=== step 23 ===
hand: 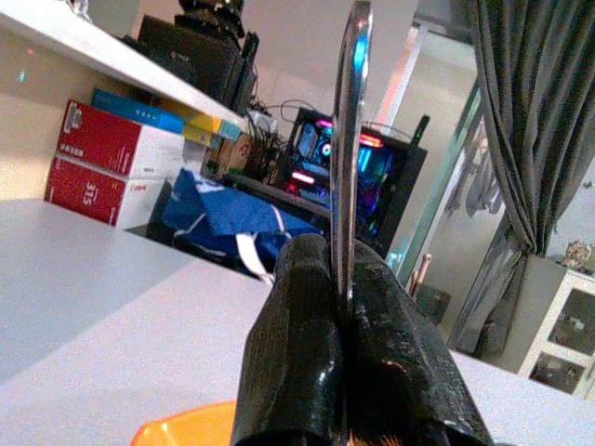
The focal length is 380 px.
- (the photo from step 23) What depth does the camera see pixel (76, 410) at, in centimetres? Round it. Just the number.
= 29
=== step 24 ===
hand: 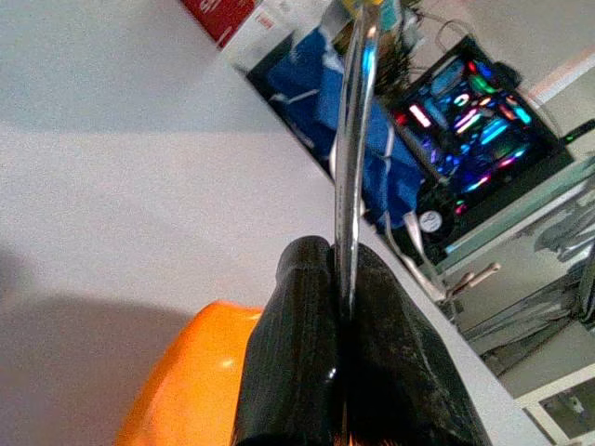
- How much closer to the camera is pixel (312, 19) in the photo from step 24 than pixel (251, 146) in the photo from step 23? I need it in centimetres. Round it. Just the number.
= 53
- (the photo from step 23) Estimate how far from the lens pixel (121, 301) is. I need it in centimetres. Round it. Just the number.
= 47
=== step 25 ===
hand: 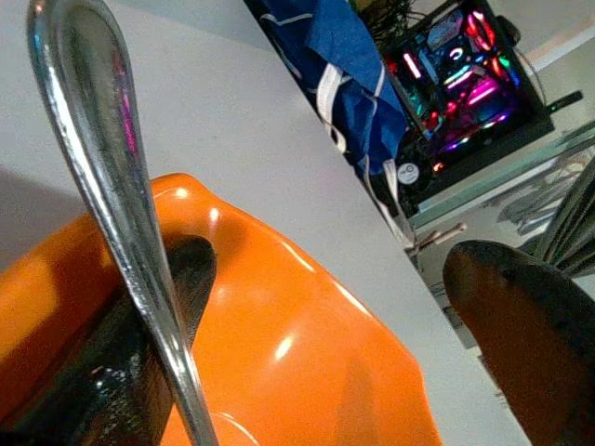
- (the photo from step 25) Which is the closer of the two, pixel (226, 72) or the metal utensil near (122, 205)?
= metal utensil near (122, 205)
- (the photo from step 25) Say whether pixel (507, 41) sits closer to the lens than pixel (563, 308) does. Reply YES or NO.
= NO
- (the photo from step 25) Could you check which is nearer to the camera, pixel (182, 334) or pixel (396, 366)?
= pixel (182, 334)
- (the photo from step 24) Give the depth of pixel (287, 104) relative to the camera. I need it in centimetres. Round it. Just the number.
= 69
